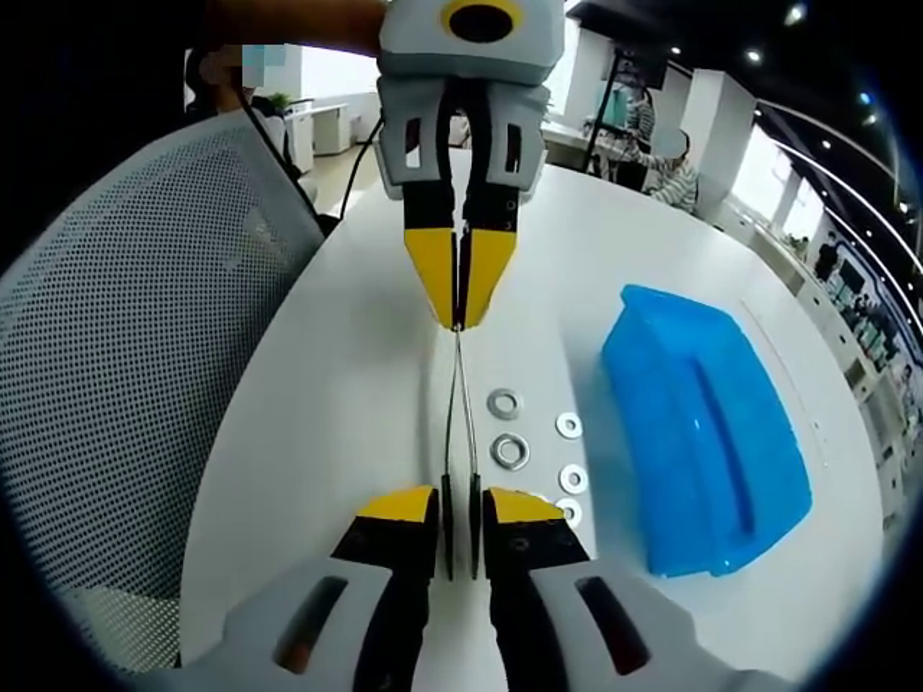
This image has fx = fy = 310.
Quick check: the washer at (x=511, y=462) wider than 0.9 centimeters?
Yes

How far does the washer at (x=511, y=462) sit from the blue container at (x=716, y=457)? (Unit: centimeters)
About 15.0 centimeters.

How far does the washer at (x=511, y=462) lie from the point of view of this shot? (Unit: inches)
About 5.5 inches.

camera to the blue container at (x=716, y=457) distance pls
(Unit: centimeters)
Estimated at 14.5 centimeters.

